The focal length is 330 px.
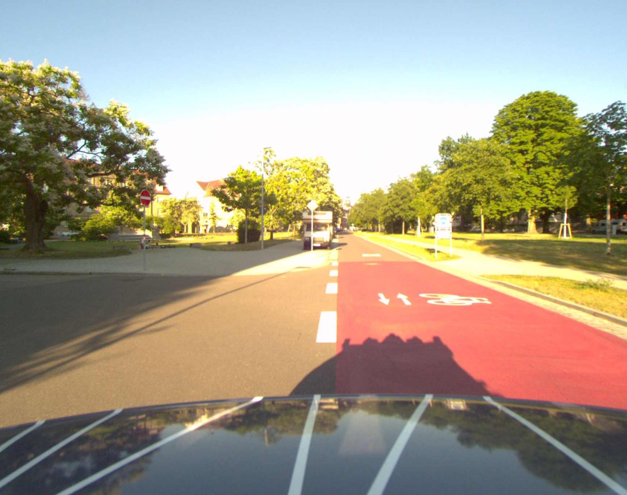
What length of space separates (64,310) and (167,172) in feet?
47.4

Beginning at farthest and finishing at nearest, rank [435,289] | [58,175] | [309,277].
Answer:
[58,175]
[309,277]
[435,289]

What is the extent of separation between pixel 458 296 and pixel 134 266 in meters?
12.4

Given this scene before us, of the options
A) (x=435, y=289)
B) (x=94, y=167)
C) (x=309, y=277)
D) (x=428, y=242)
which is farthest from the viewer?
(x=428, y=242)

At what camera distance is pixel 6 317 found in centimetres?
635

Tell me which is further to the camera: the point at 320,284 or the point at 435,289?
the point at 320,284

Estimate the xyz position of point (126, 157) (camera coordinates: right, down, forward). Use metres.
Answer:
(-11.84, -5.76, 20.84)

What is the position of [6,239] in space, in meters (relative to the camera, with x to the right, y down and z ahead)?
(-45.85, -1.21, 50.15)

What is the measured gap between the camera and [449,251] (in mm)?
19848

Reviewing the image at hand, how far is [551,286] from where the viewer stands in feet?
28.1

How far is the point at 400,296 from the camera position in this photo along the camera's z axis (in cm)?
741

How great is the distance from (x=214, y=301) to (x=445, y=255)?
13.5 metres

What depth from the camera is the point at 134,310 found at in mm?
6740

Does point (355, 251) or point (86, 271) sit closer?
point (86, 271)

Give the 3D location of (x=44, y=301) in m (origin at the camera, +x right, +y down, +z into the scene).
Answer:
(-6.12, 1.21, 7.69)

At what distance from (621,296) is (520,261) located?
710 cm

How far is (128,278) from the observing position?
1140 centimetres

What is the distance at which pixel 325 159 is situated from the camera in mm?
60776

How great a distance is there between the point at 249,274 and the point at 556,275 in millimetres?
10054

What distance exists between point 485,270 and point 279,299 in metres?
8.36

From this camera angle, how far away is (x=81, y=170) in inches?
692

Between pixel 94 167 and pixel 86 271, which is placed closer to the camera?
pixel 86 271

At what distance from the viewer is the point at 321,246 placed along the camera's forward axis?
23250 mm
